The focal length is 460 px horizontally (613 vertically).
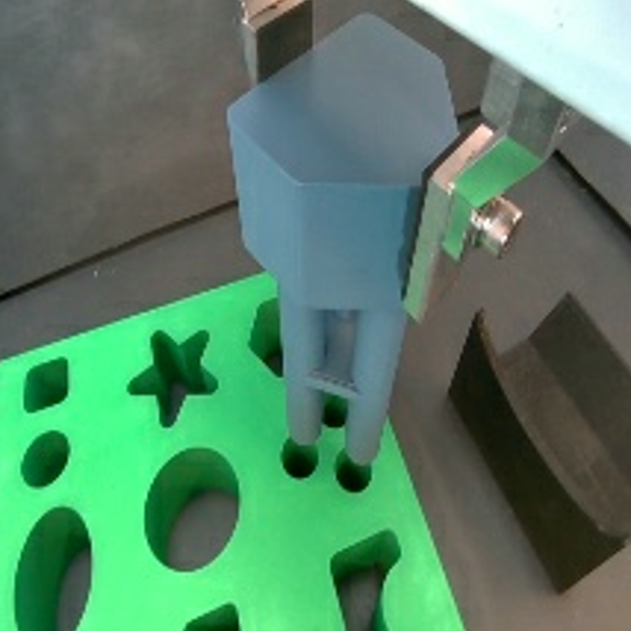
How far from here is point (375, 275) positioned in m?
0.15

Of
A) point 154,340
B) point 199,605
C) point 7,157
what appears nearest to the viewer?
point 199,605

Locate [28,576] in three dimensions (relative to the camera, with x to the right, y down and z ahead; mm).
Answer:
(-156, 106, 250)

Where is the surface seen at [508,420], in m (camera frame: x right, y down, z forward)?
(0.120, 0.049, 0.286)

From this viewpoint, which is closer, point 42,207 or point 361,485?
point 361,485

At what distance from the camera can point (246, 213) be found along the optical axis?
16.0cm

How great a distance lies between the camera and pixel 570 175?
0.46 meters

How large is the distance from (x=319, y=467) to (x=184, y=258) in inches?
8.27

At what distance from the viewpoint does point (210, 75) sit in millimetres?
411

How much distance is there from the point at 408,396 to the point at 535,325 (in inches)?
4.79

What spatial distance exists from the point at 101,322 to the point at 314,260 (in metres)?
0.29

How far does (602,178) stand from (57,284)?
506mm

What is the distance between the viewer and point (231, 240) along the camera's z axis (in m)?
0.42

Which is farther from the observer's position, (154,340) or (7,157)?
(7,157)

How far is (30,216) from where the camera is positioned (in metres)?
0.38

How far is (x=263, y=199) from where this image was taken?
0.480 ft

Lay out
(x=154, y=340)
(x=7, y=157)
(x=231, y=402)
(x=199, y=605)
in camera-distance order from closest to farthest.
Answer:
(x=199, y=605), (x=231, y=402), (x=154, y=340), (x=7, y=157)

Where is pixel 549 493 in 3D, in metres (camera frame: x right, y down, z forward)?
(0.136, 0.078, 0.266)

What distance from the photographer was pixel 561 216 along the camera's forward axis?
43.6 cm

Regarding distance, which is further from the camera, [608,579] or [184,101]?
[184,101]

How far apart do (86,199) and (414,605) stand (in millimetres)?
346

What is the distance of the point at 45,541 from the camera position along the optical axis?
0.26 metres

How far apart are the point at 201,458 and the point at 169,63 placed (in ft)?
0.87
